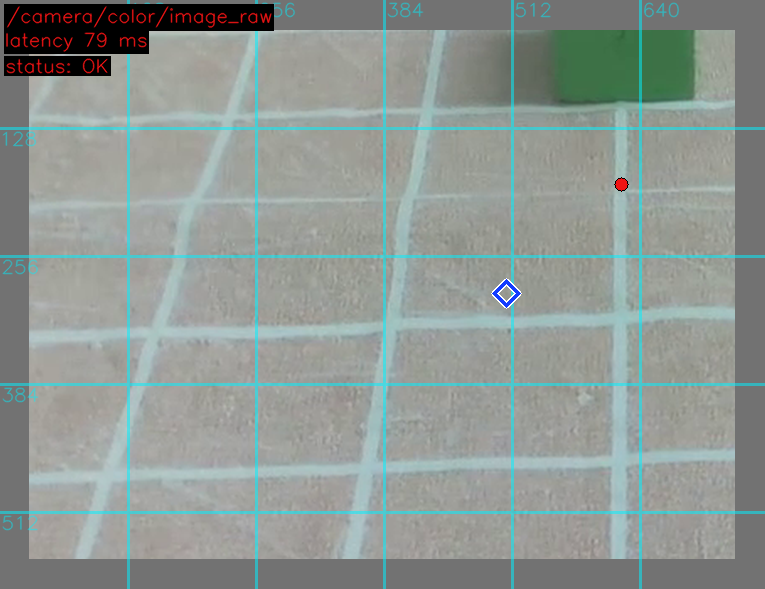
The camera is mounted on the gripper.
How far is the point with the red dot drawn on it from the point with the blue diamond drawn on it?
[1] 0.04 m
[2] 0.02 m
[1] 0.04 m
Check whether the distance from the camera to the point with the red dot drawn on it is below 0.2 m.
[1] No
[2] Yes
[1] No
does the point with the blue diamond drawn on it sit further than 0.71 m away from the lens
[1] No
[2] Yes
[1] No
